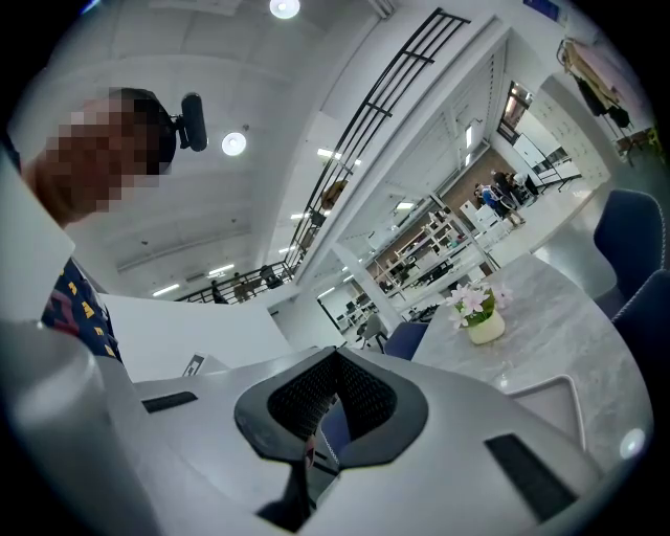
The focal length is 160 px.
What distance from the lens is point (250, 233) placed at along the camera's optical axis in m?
5.268

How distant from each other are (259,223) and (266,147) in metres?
2.513

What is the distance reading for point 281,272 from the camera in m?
5.317

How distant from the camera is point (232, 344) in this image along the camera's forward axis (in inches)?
83.57

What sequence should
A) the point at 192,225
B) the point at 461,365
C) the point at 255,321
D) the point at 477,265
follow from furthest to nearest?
the point at 192,225
the point at 255,321
the point at 477,265
the point at 461,365

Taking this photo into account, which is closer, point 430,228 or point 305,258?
point 430,228

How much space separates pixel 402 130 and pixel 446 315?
2653 millimetres

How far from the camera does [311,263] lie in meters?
4.205

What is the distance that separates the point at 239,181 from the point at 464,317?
5.110 meters

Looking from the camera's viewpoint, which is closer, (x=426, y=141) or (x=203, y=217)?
(x=426, y=141)

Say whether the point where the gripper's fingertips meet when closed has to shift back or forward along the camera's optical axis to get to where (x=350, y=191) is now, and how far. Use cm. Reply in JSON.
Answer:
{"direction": "forward", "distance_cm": 256.4}

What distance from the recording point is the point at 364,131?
2267 mm

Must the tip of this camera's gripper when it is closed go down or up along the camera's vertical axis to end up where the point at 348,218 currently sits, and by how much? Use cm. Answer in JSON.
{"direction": "up", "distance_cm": 107.4}

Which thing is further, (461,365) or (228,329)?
(228,329)

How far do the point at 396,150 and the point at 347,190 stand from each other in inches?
42.44

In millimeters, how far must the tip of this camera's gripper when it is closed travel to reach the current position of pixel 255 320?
3046

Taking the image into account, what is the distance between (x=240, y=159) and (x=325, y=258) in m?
3.348

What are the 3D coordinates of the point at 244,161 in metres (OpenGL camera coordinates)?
(-2.333, 2.758, -3.219)

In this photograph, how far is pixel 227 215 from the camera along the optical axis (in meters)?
4.202

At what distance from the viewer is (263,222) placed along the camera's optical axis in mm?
5014

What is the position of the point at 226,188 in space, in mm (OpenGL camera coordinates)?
(-2986, 2213, -3521)

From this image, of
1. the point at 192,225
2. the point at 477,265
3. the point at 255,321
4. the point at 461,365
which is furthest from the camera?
the point at 192,225

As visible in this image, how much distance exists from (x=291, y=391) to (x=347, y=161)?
3461 millimetres

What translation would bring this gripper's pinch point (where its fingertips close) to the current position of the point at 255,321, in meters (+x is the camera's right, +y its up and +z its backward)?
(-1.452, -0.892, -2.512)

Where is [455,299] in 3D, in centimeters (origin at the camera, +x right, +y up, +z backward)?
(38.7, -9.7, -43.5)

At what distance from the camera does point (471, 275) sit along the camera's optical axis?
2.174 meters

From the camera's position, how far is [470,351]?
0.403 m
